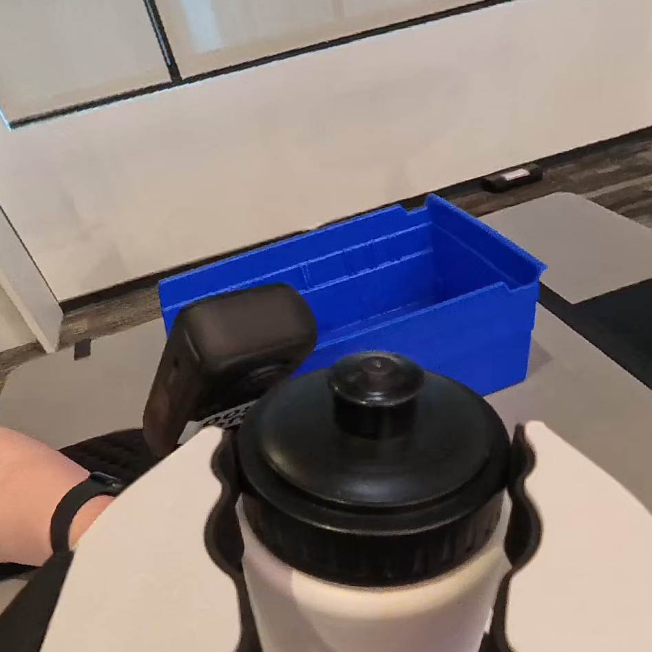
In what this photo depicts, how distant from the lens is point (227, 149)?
286.0 centimetres

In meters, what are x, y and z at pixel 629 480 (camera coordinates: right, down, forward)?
(0.204, 0.103, 0.338)

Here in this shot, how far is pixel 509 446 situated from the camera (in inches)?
4.86

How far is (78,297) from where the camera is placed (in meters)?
2.950

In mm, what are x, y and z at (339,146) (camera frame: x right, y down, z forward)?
(98, -801, 2959)

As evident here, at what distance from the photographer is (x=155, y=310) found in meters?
2.711

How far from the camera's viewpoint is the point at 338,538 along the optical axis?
0.105m

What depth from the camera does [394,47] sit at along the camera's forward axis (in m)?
2.860

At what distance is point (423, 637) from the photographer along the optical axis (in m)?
0.114

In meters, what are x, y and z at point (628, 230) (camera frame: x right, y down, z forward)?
(0.354, -0.102, 0.652)

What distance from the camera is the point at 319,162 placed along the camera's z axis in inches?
116.62

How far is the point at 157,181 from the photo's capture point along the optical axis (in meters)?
2.839
